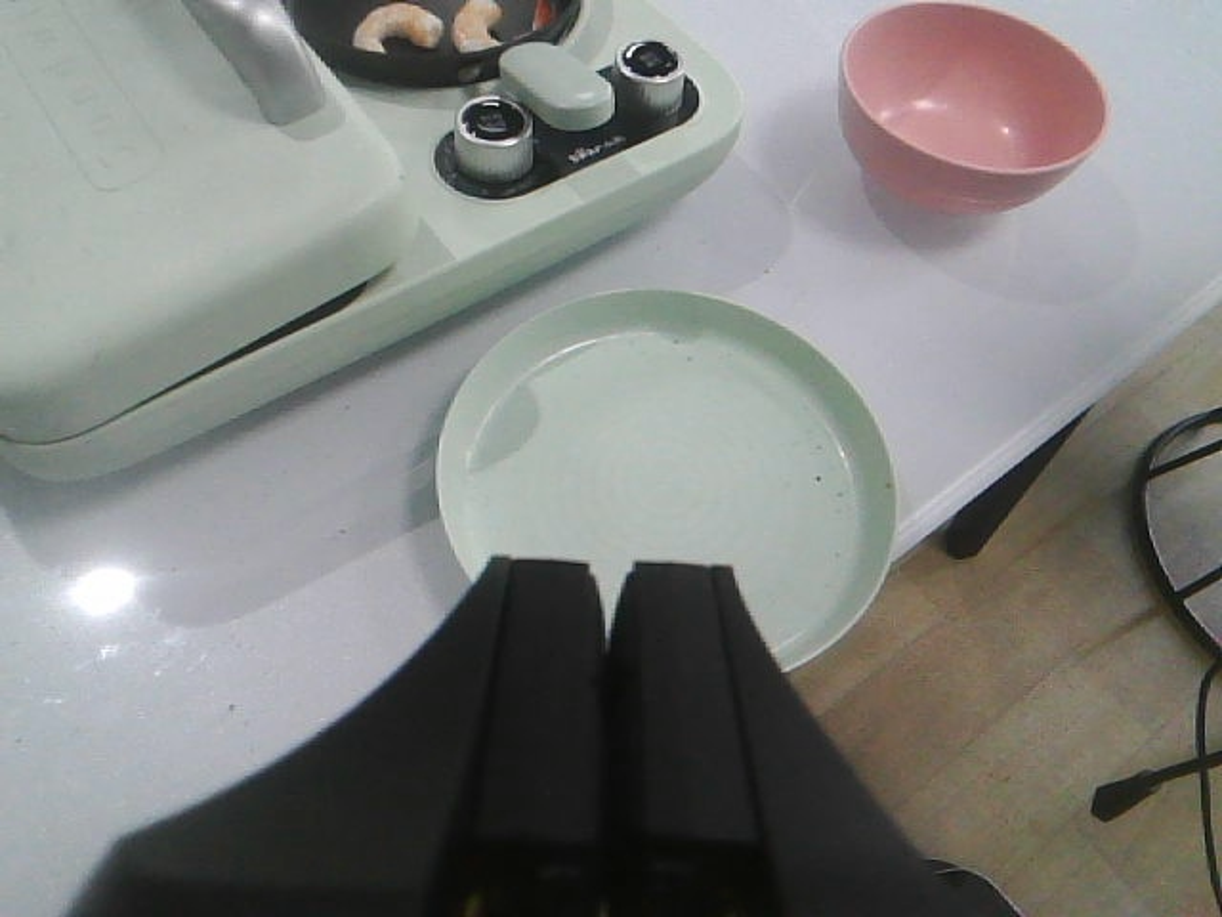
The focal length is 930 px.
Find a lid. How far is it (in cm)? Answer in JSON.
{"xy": [176, 224], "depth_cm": 31.9}
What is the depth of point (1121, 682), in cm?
120.4
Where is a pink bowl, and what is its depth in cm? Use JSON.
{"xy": [969, 109], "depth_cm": 51.9}
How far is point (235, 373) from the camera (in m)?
0.34
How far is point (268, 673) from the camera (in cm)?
34.1
